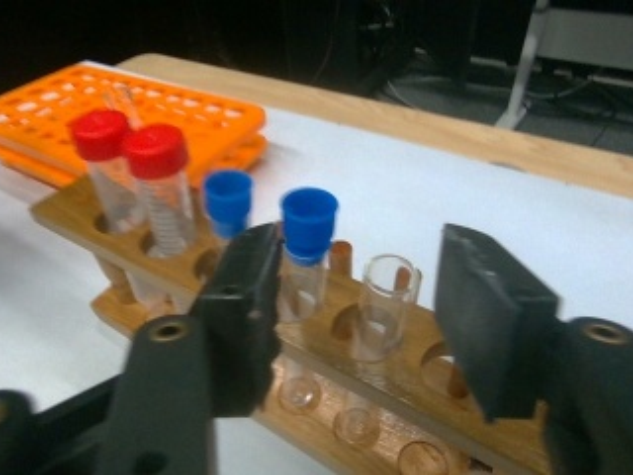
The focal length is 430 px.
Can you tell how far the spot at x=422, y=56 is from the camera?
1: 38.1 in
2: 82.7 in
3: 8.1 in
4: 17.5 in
2
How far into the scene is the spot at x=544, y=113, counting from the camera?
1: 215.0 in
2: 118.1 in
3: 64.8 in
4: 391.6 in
3
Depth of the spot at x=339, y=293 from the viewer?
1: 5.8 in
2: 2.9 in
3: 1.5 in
1
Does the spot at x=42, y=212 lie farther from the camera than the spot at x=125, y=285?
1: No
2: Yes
1
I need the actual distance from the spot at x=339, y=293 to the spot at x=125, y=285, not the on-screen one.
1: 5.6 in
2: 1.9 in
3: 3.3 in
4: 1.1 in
1
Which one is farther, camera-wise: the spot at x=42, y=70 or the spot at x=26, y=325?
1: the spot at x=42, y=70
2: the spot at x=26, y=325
1
